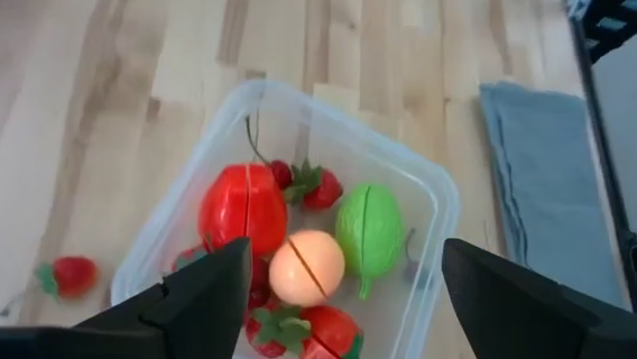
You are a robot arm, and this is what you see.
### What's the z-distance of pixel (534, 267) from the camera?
30.2 cm.

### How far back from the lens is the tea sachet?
No tea sachet in view.

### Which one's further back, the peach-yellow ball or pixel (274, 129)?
Pixel (274, 129).

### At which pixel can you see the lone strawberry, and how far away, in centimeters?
(68, 275), 21.8 cm

